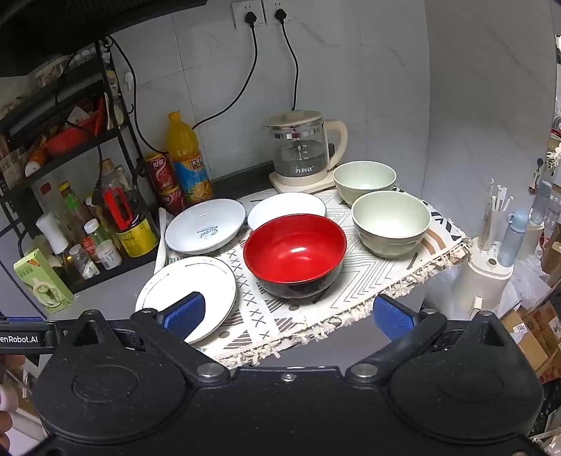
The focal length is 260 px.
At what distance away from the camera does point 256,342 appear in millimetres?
380

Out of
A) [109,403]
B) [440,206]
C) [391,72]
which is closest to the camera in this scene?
[109,403]

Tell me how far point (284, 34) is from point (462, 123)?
77.1cm

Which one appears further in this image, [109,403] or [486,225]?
[486,225]

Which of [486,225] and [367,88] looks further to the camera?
[367,88]

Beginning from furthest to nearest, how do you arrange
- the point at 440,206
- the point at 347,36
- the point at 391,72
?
the point at 440,206, the point at 391,72, the point at 347,36

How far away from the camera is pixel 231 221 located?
620mm

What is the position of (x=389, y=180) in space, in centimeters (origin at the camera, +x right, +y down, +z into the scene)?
(24.9, -12.6, 58.5)

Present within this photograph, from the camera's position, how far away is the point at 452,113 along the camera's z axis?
2.791 feet

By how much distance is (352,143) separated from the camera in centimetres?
89.6

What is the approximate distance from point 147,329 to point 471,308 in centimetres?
99.0

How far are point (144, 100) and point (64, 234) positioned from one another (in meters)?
0.414

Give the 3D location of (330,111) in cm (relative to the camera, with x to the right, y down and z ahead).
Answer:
(15.0, -40.6, 79.6)

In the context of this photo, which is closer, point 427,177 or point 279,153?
point 279,153

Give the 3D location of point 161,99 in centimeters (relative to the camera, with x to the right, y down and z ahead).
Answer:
(-33.1, -35.7, 57.8)

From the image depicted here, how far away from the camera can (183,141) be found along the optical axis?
23.16 inches

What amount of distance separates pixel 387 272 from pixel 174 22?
2.562ft

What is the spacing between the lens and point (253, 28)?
0.553 meters

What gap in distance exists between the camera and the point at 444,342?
7.3 cm

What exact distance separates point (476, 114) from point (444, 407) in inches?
43.84

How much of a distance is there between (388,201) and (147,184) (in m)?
0.619

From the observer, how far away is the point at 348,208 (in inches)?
24.09

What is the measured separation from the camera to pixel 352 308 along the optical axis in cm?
42.2
